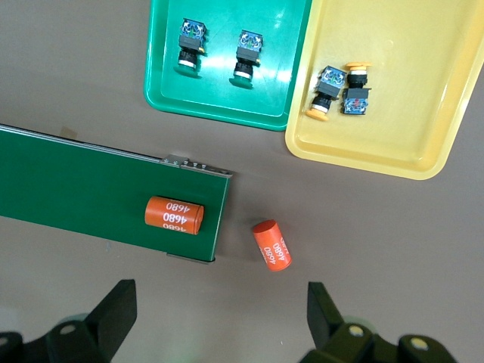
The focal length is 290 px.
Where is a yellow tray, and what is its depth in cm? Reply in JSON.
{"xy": [422, 45], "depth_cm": 45.2}
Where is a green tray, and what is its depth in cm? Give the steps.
Position in the image: (209, 96)
Edges: (147, 39), (297, 66)
Apparent size = √((297 - 147)² + (66 - 39)²) = 152 px
Physical size ≈ 24.1 cm
Depth = focal length · physical size / apparent size = 290 · 24.1 / 152 = 46.0 cm
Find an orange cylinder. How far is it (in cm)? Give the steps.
Position in the image: (165, 213)
Edges: (146, 209), (201, 220)
Apparent size = √((201 - 146)² + (220 - 209)²) = 56 px
Physical size ≈ 8.6 cm
Depth = focal length · physical size / apparent size = 290 · 8.6 / 56 = 44.5 cm
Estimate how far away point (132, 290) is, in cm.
14.8
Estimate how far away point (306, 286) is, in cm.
57.6
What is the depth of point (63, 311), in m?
0.627
